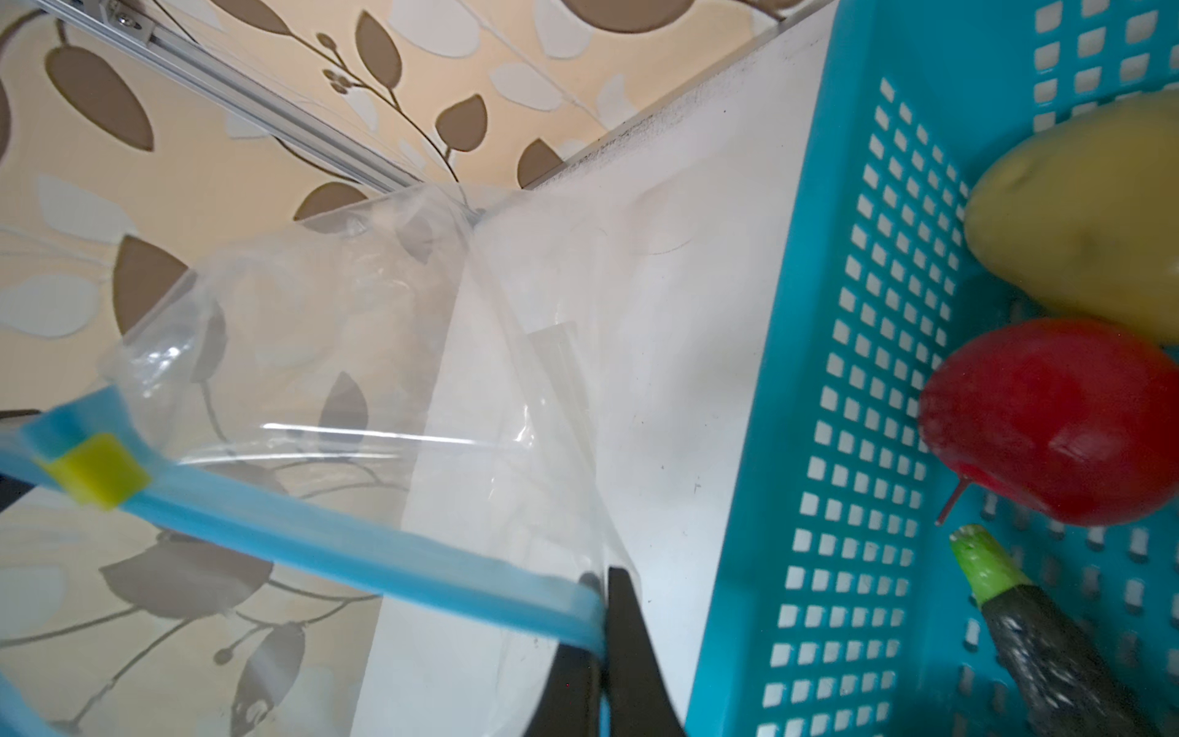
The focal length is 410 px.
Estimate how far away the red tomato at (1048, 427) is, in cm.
11.9
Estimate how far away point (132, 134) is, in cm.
44.2
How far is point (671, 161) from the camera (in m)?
0.35
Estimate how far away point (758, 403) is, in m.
0.13
